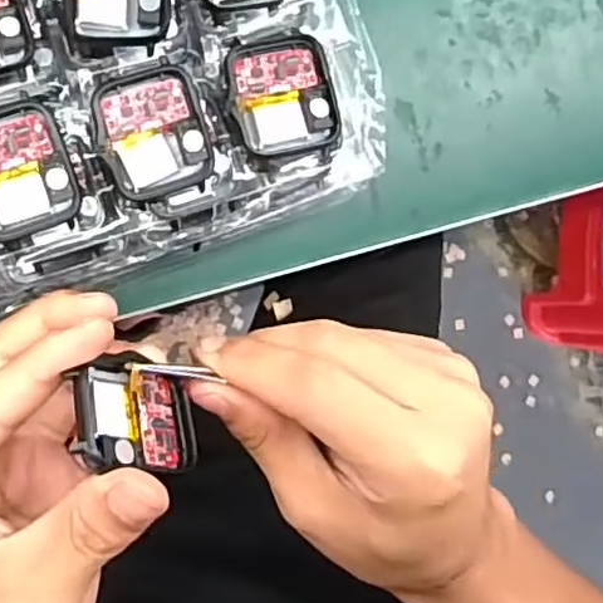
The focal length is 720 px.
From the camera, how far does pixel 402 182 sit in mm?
356

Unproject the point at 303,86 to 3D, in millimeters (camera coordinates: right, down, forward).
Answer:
(0, -79, 262)

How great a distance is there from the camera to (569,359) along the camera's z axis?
1.29 meters

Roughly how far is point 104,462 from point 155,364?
0.04m

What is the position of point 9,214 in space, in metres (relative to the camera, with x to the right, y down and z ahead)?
(-0.102, -0.031, 0.237)

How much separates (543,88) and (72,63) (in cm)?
23.9

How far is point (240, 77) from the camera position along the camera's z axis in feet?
0.83

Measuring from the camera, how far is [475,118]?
365 millimetres

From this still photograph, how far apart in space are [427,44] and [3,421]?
26.2 centimetres

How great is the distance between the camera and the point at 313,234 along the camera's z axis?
0.35 metres

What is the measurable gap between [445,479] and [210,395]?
0.08 m

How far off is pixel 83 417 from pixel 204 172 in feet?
0.32

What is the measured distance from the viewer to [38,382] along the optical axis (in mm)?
210

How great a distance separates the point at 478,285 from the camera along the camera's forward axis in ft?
3.98

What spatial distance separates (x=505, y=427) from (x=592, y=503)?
0.21 meters

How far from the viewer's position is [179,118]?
0.817ft

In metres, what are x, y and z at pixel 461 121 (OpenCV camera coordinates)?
(0.075, -0.089, 0.364)

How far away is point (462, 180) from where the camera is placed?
1.201 ft
